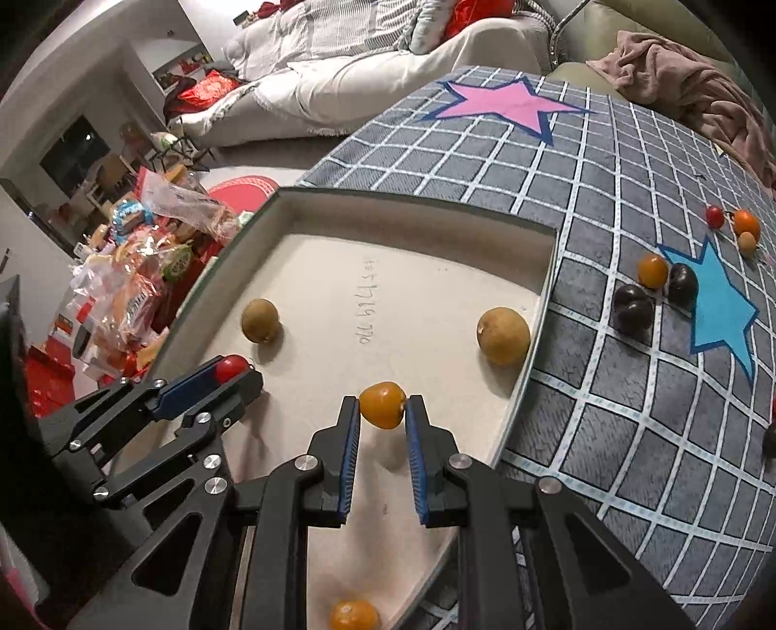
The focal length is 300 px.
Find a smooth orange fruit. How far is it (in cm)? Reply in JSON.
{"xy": [381, 403], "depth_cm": 11.6}
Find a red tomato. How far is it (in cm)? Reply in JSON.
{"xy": [230, 366], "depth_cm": 15.2}
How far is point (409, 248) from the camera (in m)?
0.19
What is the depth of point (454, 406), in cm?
13.8
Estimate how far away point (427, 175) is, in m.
0.23
